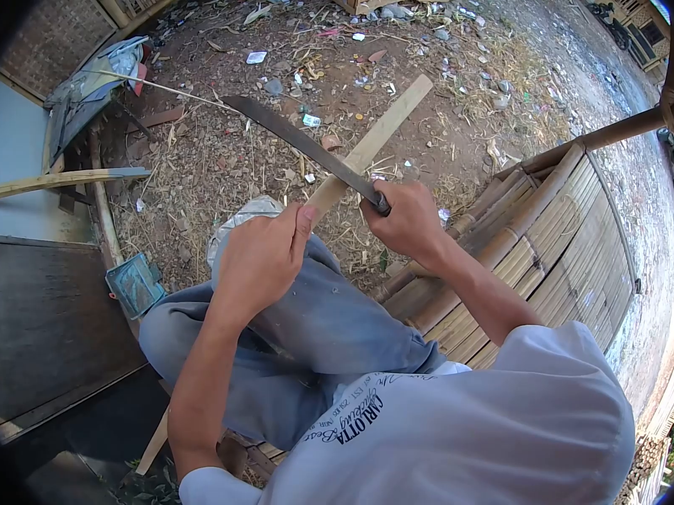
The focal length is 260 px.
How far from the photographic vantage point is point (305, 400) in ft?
1.125

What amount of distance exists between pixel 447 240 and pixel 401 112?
0.163 metres

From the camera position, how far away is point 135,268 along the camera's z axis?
3.576 ft

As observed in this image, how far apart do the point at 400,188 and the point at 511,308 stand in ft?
0.698

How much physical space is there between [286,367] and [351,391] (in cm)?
10.2

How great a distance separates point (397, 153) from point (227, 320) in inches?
48.25

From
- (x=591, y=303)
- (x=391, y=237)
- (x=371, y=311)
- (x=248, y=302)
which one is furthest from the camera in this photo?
(x=591, y=303)

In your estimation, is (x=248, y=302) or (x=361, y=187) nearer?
(x=248, y=302)

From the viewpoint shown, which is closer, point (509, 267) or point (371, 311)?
point (371, 311)

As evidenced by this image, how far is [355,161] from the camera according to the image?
26.0 centimetres

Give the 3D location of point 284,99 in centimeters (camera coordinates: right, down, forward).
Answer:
(-29.0, -82.4, 120.3)

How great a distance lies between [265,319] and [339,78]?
141.6 centimetres

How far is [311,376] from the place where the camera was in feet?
1.206

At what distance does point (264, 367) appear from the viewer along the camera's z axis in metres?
0.331

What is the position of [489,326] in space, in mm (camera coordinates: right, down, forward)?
(206, 102, 298)

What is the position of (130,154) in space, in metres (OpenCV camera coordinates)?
(-1.315, -0.606, 1.156)

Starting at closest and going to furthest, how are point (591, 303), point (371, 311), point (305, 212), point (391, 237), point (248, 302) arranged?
point (248, 302) < point (305, 212) < point (391, 237) < point (371, 311) < point (591, 303)

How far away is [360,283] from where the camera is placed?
1.166 m

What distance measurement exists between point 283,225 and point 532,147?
176.7 cm

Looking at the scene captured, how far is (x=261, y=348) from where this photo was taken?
1.263 feet

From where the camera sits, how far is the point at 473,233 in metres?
0.947

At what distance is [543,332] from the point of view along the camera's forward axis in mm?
230

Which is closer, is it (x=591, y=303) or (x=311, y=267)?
(x=311, y=267)
